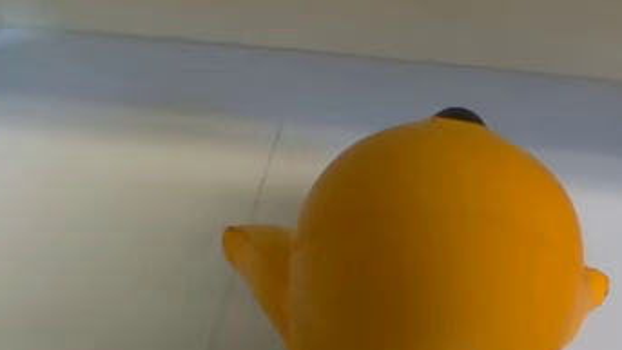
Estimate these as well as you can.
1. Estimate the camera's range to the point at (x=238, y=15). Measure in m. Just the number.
0.279
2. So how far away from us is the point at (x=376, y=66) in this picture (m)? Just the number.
0.275
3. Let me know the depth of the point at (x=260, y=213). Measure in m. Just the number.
0.235
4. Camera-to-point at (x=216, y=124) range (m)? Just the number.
0.266
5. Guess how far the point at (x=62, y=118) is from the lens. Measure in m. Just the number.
0.279
